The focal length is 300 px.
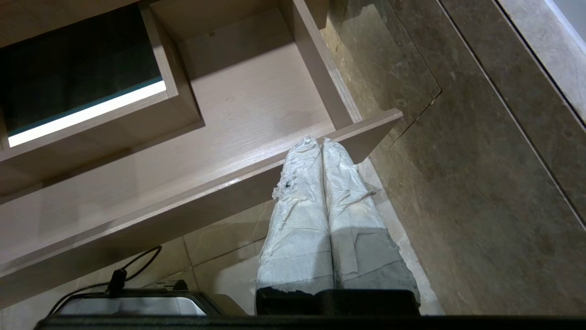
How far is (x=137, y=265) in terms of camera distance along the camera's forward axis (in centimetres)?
81.9

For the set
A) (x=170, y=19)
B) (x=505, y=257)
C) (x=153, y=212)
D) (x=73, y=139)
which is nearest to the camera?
(x=153, y=212)

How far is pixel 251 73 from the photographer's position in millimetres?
650

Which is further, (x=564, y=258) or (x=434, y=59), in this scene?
(x=434, y=59)

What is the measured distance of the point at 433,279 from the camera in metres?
0.751

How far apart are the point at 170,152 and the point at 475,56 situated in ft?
1.812

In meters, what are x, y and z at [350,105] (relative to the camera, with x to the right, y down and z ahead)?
(0.094, -0.102, 0.497)

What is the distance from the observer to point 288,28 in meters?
0.664

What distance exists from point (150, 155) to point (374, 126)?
46.3 cm

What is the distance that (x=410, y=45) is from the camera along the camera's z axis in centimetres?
46.0

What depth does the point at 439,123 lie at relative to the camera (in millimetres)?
464

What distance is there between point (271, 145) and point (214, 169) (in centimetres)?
12.8

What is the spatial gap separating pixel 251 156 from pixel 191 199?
0.245 meters

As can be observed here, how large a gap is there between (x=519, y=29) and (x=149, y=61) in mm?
720

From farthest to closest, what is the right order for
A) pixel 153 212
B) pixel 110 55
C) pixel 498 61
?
pixel 110 55 > pixel 153 212 > pixel 498 61

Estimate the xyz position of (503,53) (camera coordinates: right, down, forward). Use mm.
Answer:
(220, -118, 310)

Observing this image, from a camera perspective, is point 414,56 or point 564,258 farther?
point 414,56

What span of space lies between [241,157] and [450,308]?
24.20 inches

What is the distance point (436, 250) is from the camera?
66.1 cm

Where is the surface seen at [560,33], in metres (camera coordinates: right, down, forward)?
(0.253, -0.126, 0.280)

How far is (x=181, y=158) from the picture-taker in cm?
61.1

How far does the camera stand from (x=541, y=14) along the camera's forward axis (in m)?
0.285

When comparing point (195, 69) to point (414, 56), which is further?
point (195, 69)
